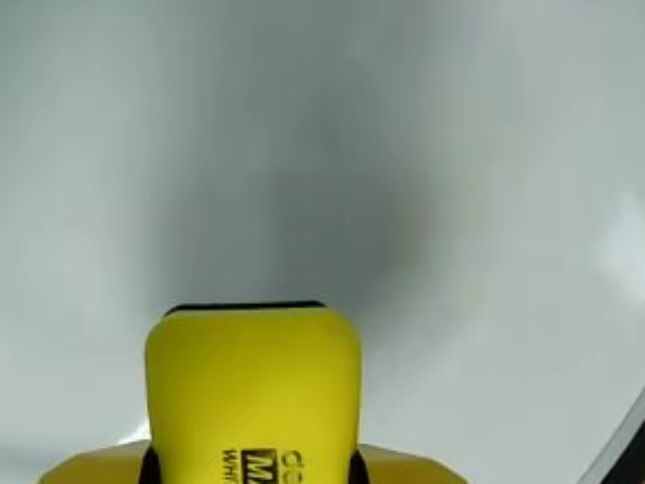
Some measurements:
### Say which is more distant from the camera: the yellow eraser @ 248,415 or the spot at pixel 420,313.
The spot at pixel 420,313, it's more distant.

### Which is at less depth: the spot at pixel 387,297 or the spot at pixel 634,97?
The spot at pixel 387,297 is nearer.

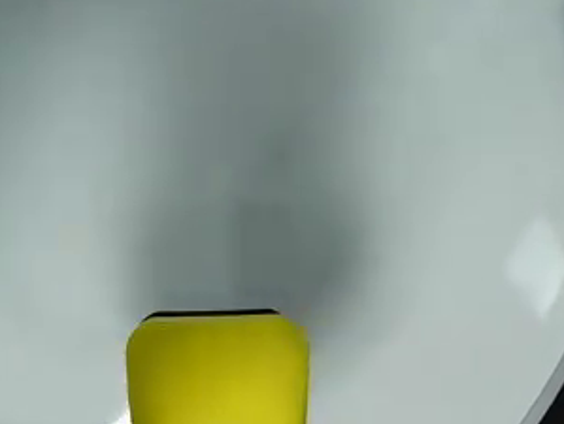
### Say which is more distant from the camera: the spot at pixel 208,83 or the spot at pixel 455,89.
The spot at pixel 455,89, it's more distant.

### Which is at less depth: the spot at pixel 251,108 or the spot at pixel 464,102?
The spot at pixel 251,108 is nearer.

